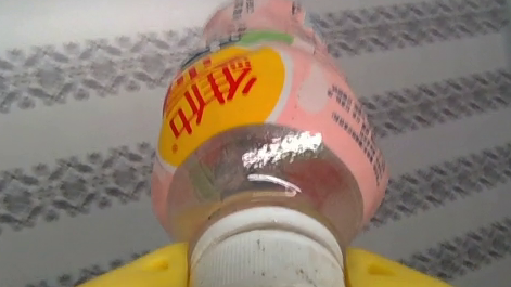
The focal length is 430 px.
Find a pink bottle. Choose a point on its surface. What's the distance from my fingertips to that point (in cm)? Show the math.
Where the fingertips would meet: pixel (268, 272), depth ≈ 9.4 cm
Pink bottle: pixel (270, 175), depth ≈ 9.1 cm
Ahead = object depth - fingertip depth = 9.1 - 9.4 = -0.3 cm
Right of the fingertips ≈ 0.0 cm
Down from the fingertips ≈ -2.2 cm
Straight-line distance = sqrt(ahead^2 + right^2 + down^2) = sqrt((-0.3)^2 + 0.0^2 + (-2.2)^2) = 2.2 cm
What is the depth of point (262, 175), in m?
0.09
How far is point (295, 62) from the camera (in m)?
0.11
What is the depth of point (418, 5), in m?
0.69
